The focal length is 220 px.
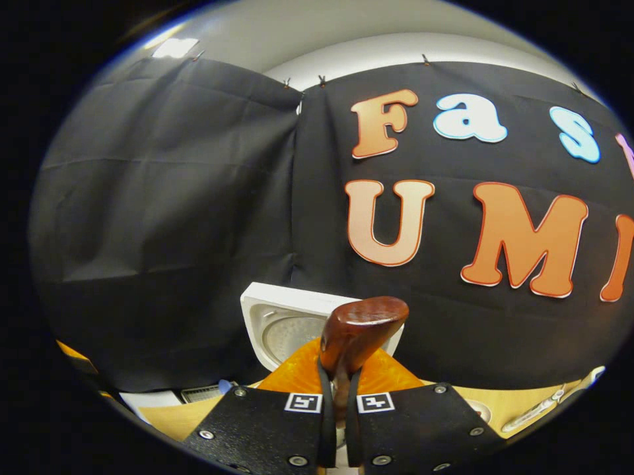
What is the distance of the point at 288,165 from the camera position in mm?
890

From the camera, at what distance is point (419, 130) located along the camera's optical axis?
1.806 feet

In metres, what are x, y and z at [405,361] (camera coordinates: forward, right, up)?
(0.585, 0.306, -0.509)

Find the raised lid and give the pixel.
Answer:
[282, 323]

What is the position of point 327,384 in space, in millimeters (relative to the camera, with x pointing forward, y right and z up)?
(81, 3, -83)

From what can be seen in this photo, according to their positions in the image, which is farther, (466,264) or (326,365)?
(466,264)

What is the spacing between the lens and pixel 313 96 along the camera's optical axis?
2.797 ft

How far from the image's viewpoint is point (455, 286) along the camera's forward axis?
494 mm

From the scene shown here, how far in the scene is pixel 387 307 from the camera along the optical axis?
0.275 ft

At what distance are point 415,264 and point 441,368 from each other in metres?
0.44

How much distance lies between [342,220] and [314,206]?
14.4 centimetres

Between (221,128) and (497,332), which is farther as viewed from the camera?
(221,128)

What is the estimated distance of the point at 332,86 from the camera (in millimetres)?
779

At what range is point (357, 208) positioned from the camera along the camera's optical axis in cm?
73.0

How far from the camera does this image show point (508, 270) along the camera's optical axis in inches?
15.03

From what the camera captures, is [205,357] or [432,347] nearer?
[432,347]

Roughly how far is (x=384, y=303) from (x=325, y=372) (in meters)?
0.06

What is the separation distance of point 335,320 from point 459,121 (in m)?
0.72
